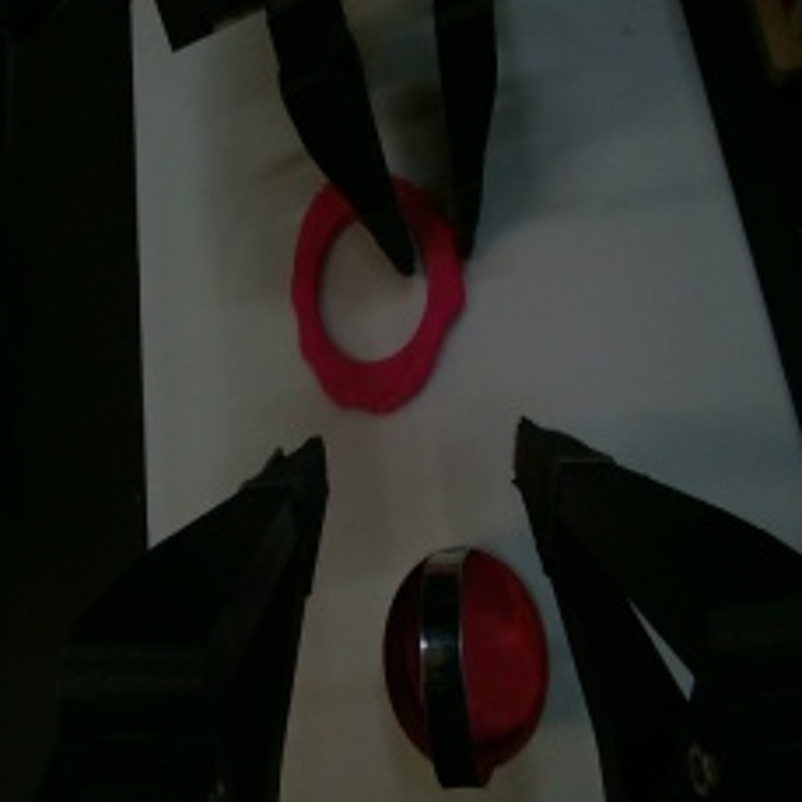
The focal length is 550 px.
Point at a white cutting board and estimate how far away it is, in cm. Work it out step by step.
Pixel: (614, 302)
Edge pixels: (147, 443), (780, 367)
Size in the image = sqrt((780 - 147)**2 + (443 - 367)**2) = 638 px
True size ~ 25.3 cm
Distance from the camera = focal length * true size / size in the image = 550 * 25.3 / 638 = 21.8 cm
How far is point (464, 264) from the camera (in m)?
0.223
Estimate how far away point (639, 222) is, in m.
0.207
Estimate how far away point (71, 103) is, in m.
0.301
